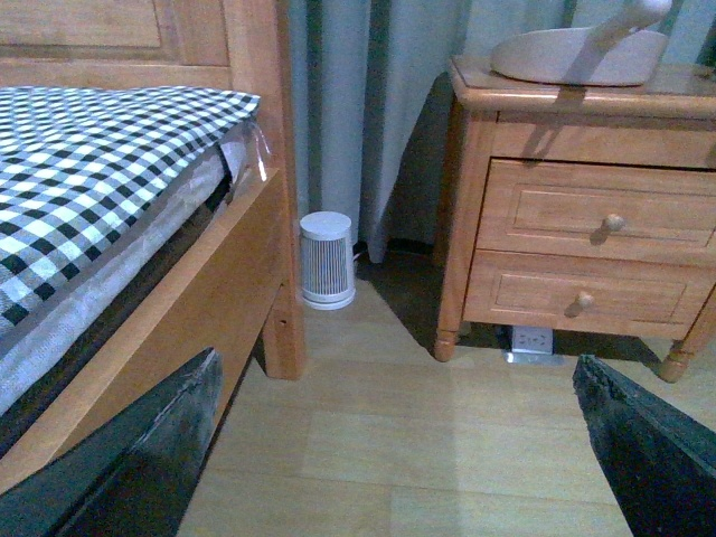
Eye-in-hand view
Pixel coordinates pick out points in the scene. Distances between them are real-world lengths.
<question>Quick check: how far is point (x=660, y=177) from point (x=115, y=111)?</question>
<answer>26.2 in.</answer>
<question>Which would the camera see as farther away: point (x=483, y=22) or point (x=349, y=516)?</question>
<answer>Point (x=483, y=22).</answer>
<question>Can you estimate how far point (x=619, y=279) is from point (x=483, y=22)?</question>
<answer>19.8 in.</answer>
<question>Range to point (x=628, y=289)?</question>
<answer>27.5 in.</answer>
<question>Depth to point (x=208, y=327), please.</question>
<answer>15.1 in.</answer>
